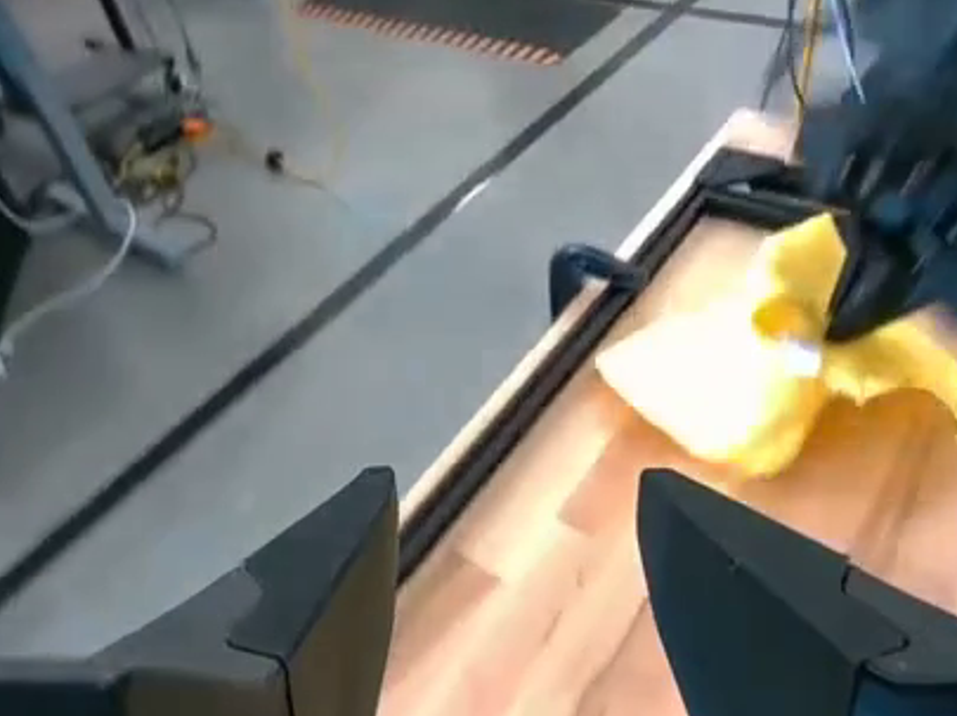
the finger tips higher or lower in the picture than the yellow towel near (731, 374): lower
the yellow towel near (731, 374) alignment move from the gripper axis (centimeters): right 17.9, down 12.7
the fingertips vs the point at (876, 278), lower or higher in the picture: lower
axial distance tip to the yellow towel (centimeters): 39.2
